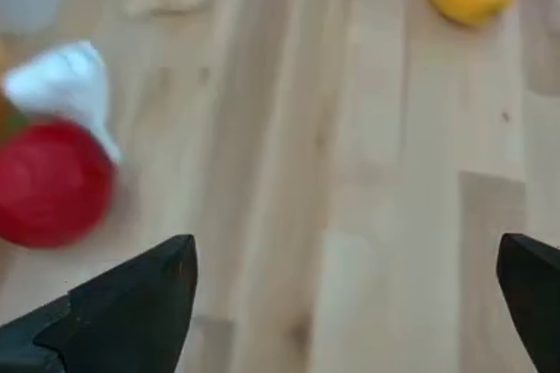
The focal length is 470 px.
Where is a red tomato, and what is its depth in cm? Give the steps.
Position in the image: (45, 174)
Opposite edges: (17, 135), (77, 239)
Span in the image = √((77 - 17)² + (239 - 135)²) = 120 px
True span ≈ 5.8 cm
Depth = focal length × true span / span in the image = 470 × 5.8 / 120 = 22.7 cm
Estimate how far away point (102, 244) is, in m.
0.28
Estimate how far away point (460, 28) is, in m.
0.36
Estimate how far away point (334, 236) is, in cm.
29.4
